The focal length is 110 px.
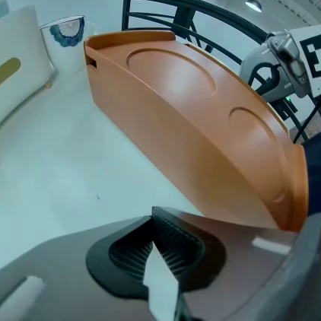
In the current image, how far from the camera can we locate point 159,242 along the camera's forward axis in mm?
98

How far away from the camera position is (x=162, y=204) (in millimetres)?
149

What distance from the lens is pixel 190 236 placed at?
6.6 centimetres

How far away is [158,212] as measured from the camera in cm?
9.9

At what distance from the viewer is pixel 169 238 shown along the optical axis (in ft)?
0.277

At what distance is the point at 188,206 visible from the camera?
0.507ft

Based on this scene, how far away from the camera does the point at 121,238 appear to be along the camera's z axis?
0.066 m

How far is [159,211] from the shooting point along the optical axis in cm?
10.0

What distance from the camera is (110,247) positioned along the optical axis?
0.054m

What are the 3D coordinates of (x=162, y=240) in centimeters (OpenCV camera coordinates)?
(0.3, 7.2, 9.3)
